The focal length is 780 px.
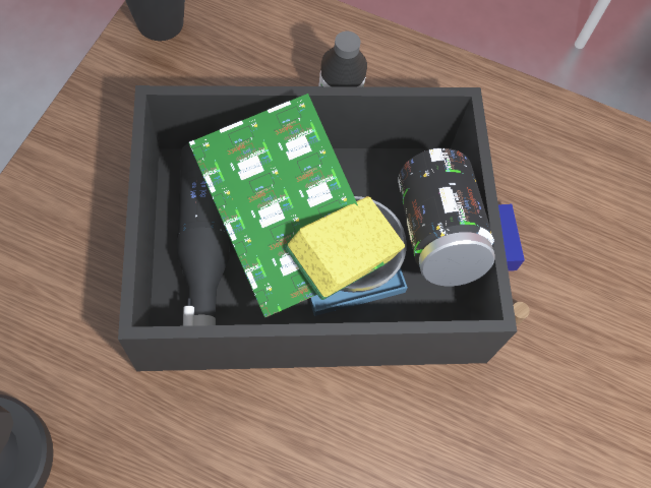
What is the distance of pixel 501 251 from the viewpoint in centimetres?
82.9

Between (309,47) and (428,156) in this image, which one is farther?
(309,47)

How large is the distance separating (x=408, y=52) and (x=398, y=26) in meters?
0.045

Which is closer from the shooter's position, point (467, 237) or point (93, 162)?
point (467, 237)

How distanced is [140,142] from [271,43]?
30.1 cm

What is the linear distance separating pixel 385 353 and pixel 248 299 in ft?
0.579

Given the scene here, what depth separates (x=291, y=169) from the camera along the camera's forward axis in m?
0.836

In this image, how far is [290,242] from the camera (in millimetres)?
808

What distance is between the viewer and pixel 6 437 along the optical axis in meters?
0.684

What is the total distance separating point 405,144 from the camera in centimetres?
100.3

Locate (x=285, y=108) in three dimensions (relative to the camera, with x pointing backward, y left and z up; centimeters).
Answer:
(-84.2, 4.4, 14.7)

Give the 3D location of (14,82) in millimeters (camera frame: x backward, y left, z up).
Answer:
(-1998, 798, 414)

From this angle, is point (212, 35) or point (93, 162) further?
point (212, 35)

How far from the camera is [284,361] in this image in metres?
0.858

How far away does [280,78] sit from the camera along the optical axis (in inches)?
41.20

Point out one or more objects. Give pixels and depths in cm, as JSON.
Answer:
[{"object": "book", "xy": [273, 192], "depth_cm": 83.2}, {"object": "bottle", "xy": [199, 240], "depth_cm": 87.2}, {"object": "jar", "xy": [446, 218], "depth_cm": 80.2}, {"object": "sponge", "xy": [344, 247], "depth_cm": 80.1}]

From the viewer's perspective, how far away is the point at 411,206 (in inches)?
33.17

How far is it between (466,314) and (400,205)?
0.525 feet
